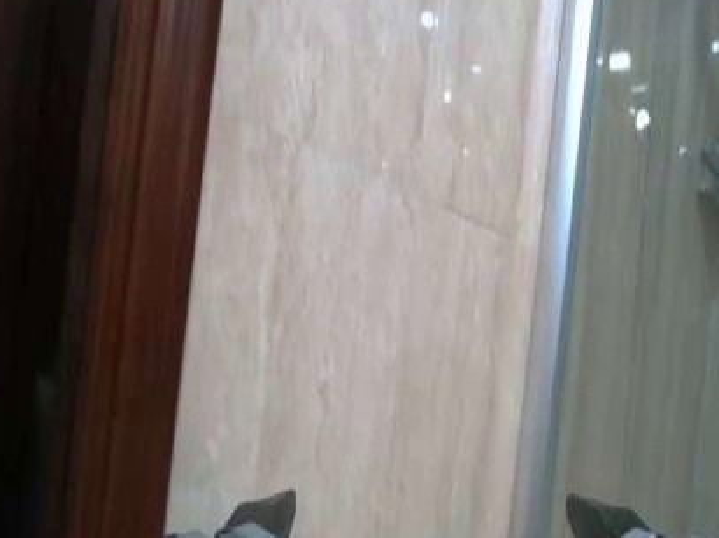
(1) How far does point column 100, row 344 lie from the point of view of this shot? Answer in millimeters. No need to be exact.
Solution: 386 mm
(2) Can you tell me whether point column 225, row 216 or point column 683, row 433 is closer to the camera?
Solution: point column 225, row 216
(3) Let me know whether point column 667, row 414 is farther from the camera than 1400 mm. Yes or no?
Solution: no
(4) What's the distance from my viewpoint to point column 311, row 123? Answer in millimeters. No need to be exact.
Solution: 508 mm
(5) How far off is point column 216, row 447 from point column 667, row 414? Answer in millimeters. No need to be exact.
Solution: 520 mm
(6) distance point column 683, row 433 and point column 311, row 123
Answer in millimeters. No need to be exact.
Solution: 500 mm
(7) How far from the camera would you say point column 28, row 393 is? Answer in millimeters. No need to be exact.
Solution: 417 mm
